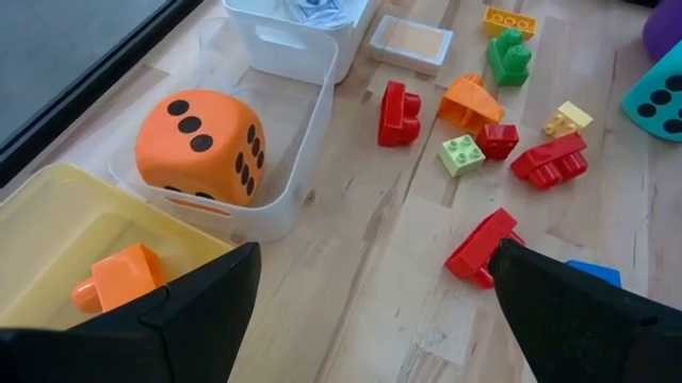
Query: Find out if the point at (425, 296) is farther than 50 cm from the camera
(yes/no)
Result: No.
Query: Quick one: depth of the point at (288, 360)?
Result: About 26.5 cm.
Query: Which one is less deep in the scene, the point at (600, 350) or the point at (567, 188)?
Result: The point at (600, 350).
Query: Could you estimate how far the point at (104, 293) is from the camera?
Result: About 25.3 cm.
